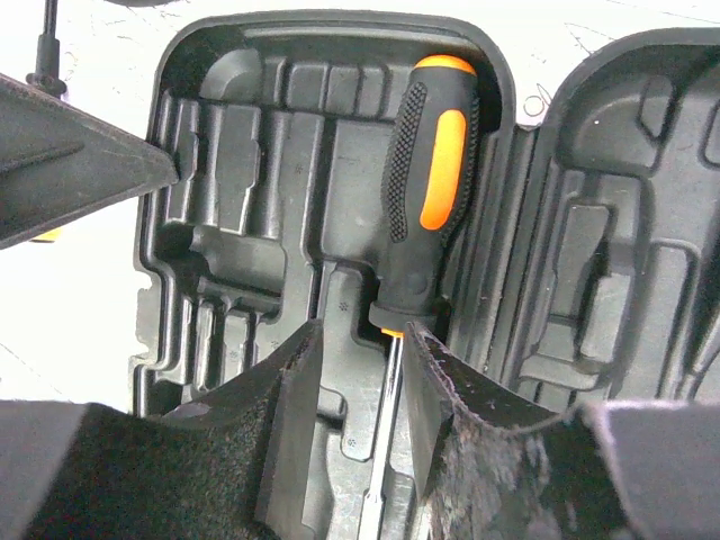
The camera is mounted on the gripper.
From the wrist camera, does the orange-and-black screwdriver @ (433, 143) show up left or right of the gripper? Right.
